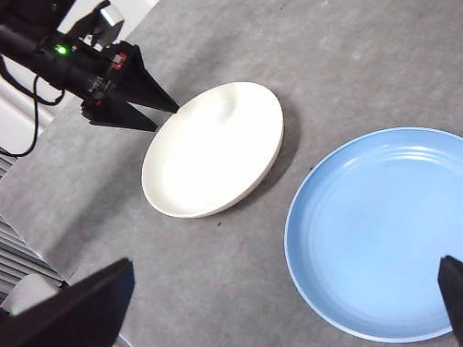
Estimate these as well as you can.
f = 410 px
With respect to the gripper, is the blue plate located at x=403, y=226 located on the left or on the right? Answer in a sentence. To grasp the blue plate located at x=403, y=226, the jaws have to slide right.
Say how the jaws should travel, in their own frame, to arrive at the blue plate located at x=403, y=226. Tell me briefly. It's 10.4 cm right, 10.9 cm down and 22.3 cm forward.
